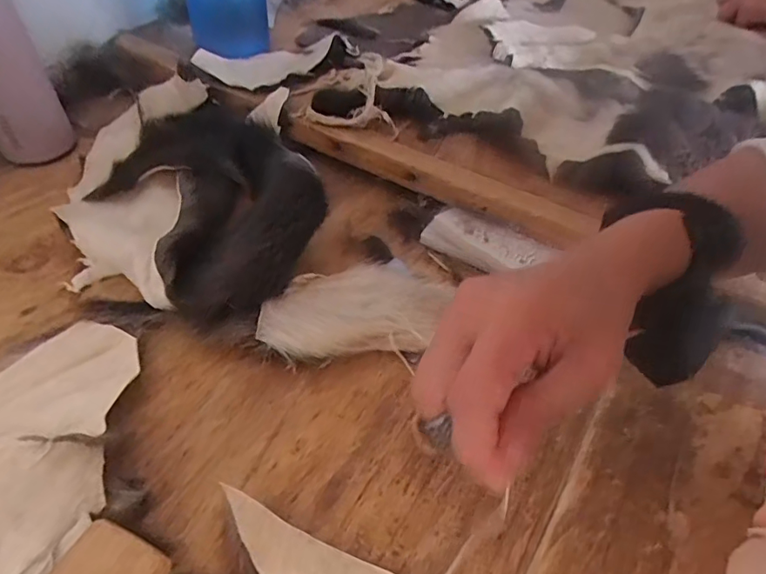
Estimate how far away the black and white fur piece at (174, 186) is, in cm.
41.9
